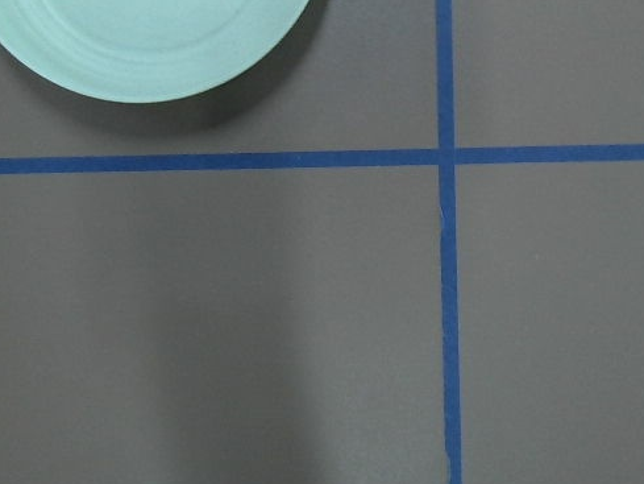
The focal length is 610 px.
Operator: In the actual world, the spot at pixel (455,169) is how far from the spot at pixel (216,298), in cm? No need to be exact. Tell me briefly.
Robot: Approximately 17 centimetres.
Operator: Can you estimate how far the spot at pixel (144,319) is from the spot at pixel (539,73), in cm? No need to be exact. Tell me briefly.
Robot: About 29 centimetres.
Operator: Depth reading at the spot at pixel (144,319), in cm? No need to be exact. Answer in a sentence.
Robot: The spot at pixel (144,319) sits about 39 centimetres away.
